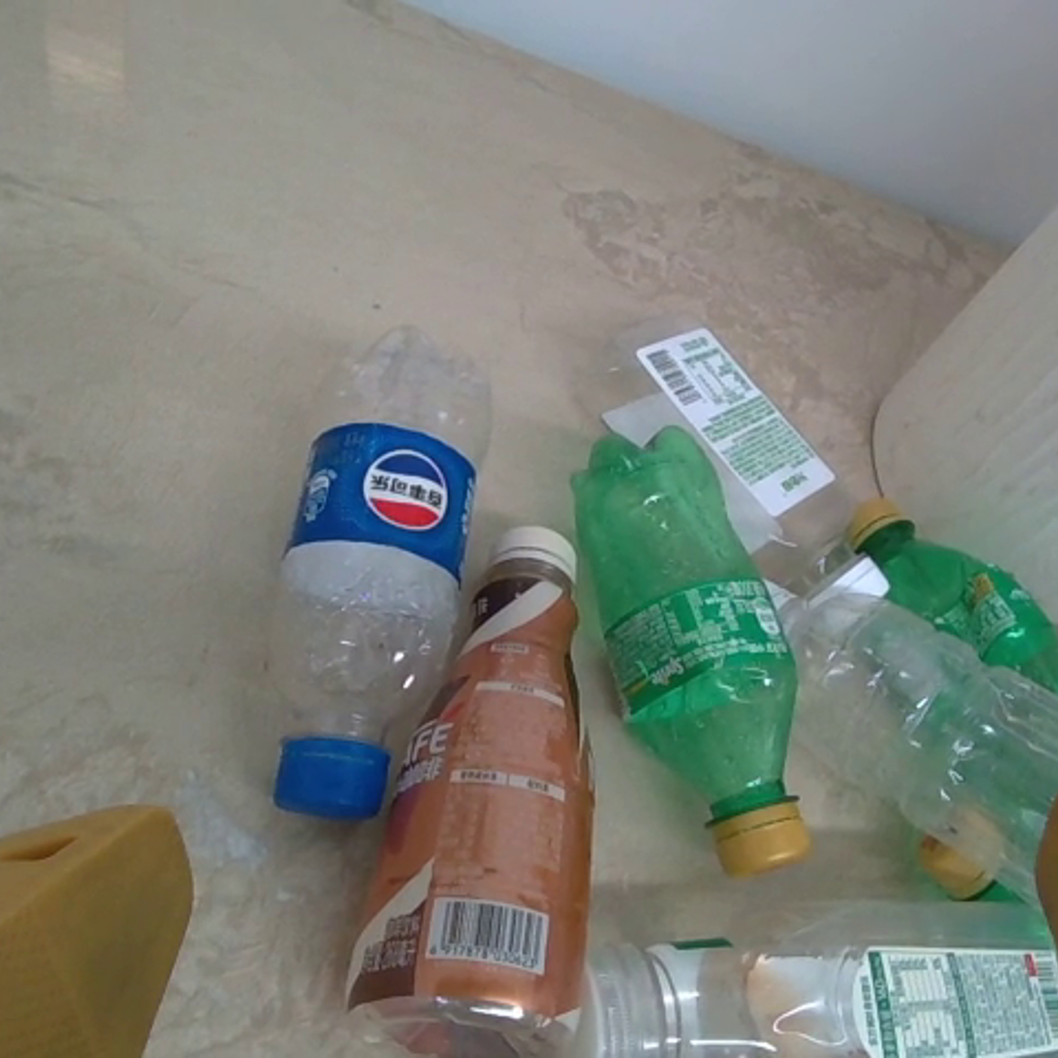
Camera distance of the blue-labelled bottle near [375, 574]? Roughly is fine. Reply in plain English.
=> The camera is separated from the blue-labelled bottle near [375, 574] by 249 millimeters.
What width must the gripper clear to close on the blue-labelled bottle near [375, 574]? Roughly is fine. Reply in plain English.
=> The real-world width of the blue-labelled bottle near [375, 574] is close to 54 millimeters.
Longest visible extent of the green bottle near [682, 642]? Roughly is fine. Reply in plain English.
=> Tip to tip, the green bottle near [682, 642] measures about 154 millimeters.
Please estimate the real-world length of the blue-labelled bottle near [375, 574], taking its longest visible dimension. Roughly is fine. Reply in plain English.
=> The actual length of the blue-labelled bottle near [375, 574] is close to 157 millimeters.
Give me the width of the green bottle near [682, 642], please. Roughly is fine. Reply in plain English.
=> The physical width of the green bottle near [682, 642] comes out to 61 millimeters.
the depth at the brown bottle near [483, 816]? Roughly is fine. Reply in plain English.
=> The estimated depth of the brown bottle near [483, 816] from the camera is 218 millimeters.
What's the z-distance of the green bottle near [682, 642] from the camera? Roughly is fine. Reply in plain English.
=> The range from the camera to the green bottle near [682, 642] is 282 millimeters.
